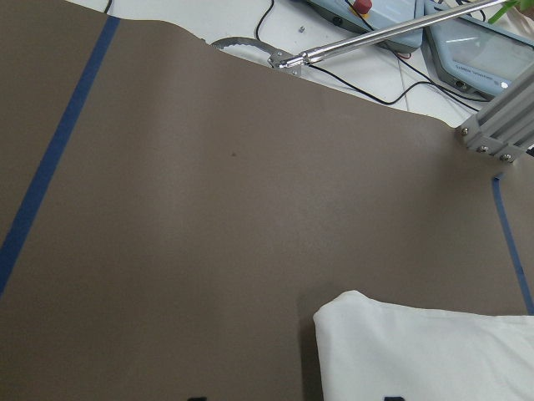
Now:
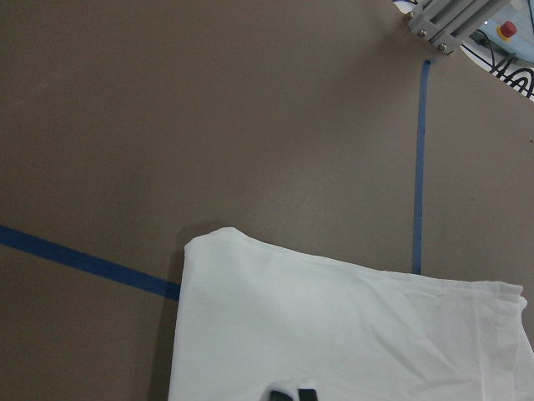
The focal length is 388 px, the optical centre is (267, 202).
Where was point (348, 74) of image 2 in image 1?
[428, 230]
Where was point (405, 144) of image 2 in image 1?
[512, 298]
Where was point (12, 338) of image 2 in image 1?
out of view
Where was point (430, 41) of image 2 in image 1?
[492, 154]
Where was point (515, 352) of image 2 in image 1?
out of view
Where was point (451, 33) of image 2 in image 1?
[515, 144]
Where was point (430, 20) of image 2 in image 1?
[491, 136]
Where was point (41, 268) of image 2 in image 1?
out of view
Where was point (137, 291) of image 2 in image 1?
out of view
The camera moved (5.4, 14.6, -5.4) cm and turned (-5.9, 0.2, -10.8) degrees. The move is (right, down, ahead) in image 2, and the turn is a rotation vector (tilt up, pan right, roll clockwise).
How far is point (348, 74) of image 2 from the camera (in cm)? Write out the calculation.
Same point in image 1: (428, 230)
Lens distortion: small
Without the rotation = (428, 230) rotated by (5.9, -0.2, 10.8) degrees = (421, 220)
Disparity in y = 220 - 74 = 146 px
Pixels from centre = 220 - 202 = 18 px
Depth = (focal length * move down - pixels from centre * move ahead) / disparity = (388 * 14.6 - 18 * (-5.4)) / 146 = (5664.8 - (-97.2)) / 146 = 5762 / 146 = 39.5 cm
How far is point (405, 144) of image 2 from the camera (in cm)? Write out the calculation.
Same point in image 1: (512, 298)
Lens distortion: small
Without the rotation = (512, 298) rotated by (5.9, -0.2, 10.8) degrees = (486, 299)
Disparity in y = 299 - 144 = 155 px
Pixels from centre = 299 - 202 = 97 px
Depth = (focal length * move down - pixels from centre * move ahead) / disparity = (388 * 14.6 - 97 * (-5.4)) / 155 = (5664.8 - (-523.8)) / 155 = 6188.6 / 155 = 39.9 cm
